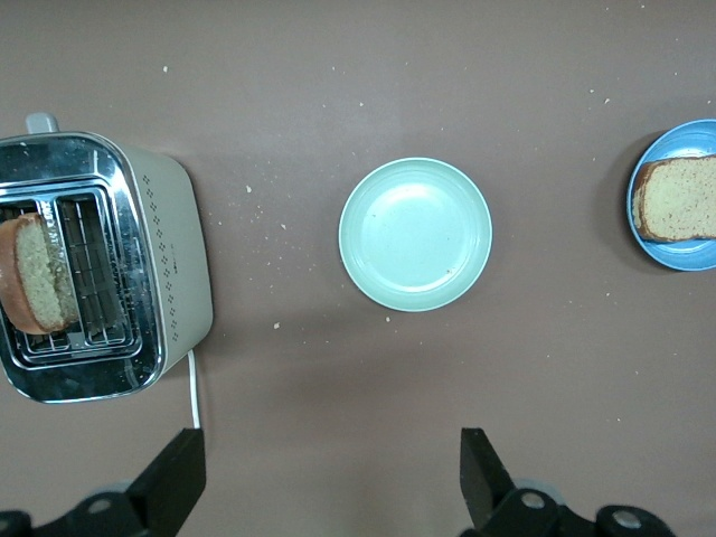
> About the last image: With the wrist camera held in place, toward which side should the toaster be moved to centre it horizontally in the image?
Right
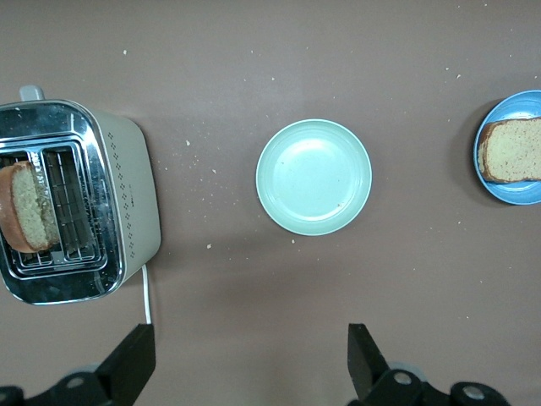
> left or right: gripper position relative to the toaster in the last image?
Right
